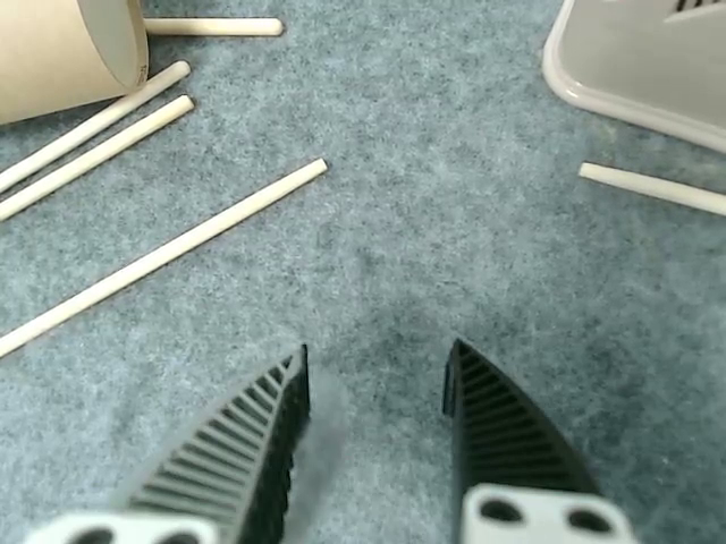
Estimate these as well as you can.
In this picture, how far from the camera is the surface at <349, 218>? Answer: I'd estimate 16.6cm.
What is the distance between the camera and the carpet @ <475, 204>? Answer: Estimated at 16.3cm.
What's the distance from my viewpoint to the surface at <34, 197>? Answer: Roughly 17.4cm from the viewpoint.
